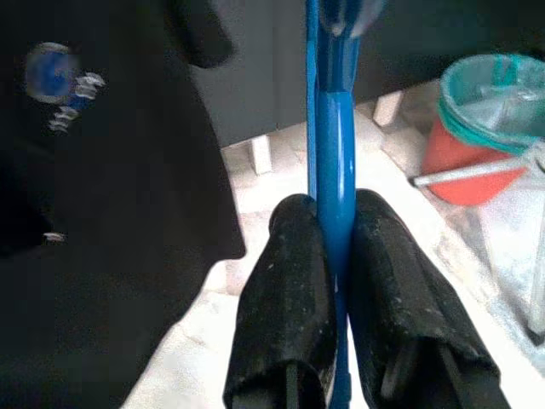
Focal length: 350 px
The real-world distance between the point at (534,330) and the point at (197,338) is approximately 654 millimeters.
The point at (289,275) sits 61 millimeters from the camera.
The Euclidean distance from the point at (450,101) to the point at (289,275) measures 732 millimeters.
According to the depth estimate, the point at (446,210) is 844 millimeters from the camera.
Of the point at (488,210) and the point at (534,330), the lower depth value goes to the point at (534,330).
